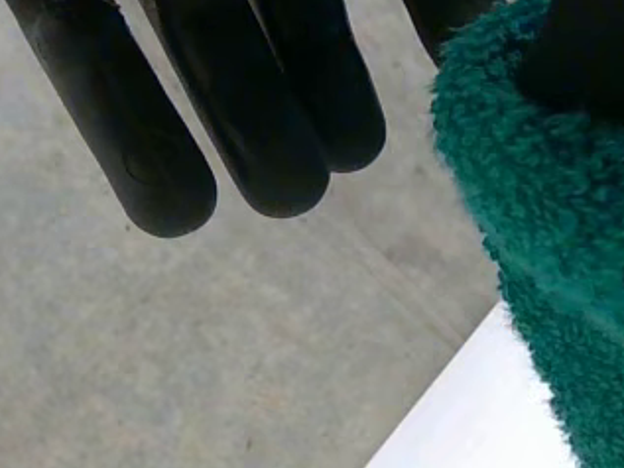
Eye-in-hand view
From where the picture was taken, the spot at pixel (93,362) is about 70.5 centimetres away.
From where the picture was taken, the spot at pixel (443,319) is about 77.4 centimetres away.
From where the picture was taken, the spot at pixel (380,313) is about 76.1 centimetres away.
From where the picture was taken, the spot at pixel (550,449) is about 49.3 centimetres away.
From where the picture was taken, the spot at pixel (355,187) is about 76.5 centimetres away.
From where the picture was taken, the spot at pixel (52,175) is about 70.8 centimetres away.
